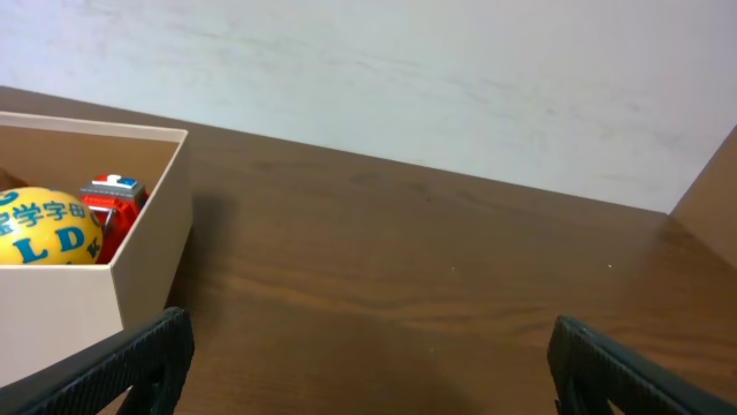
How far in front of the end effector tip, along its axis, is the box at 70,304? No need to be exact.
Estimated 8 cm.
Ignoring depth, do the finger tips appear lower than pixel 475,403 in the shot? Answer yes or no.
No.
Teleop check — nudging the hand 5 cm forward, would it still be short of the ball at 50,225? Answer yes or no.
yes
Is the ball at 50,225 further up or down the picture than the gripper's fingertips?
In the picture, the ball at 50,225 appears further up.
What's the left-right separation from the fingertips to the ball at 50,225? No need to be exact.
Approximately 17 cm to the left.
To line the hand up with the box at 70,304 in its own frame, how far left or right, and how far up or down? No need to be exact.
The in-plane displacement from the gripper axis to the box at 70,304 amounts to 15 cm to the left and 5 cm down.
